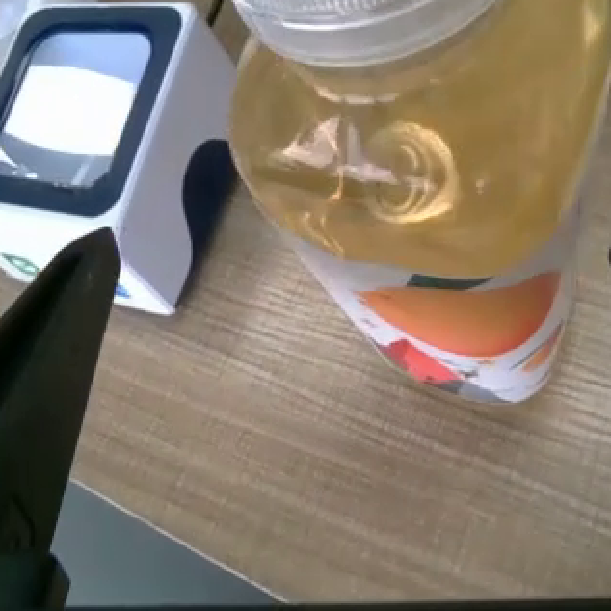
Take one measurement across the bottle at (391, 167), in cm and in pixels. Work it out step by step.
Physical span ≈ 5.6 cm
Opposite edges: (238, 167), (584, 167)
Apparent span = 584 - 238 = 346 px
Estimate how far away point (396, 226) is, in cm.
9.7
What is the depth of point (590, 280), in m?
0.220
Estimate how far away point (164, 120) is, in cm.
23.3
